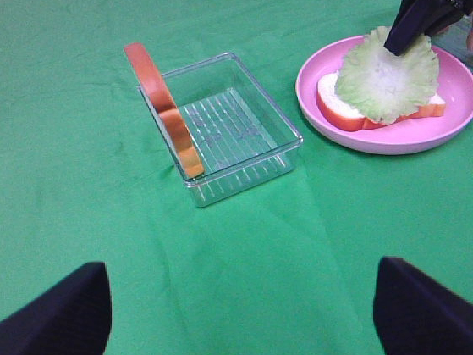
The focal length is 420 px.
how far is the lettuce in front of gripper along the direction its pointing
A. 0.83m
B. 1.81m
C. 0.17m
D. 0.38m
D
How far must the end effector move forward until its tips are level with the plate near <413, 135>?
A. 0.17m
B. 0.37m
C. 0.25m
B
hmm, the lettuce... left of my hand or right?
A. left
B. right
B
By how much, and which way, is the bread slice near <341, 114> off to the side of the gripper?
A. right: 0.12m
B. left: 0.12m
A
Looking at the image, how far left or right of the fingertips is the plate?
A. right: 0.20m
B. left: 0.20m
A
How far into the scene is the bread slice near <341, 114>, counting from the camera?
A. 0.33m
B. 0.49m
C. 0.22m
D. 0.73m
B
